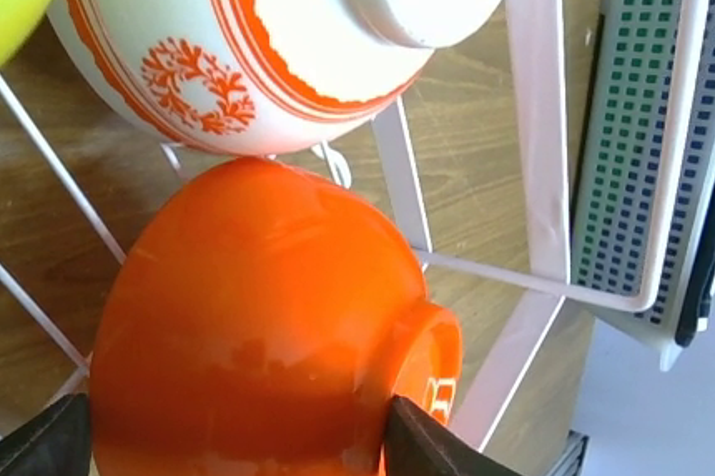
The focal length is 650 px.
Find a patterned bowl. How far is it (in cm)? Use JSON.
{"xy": [280, 19], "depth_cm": 11.6}
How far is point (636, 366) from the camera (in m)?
0.800
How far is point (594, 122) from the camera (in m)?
0.525
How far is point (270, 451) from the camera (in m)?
0.132
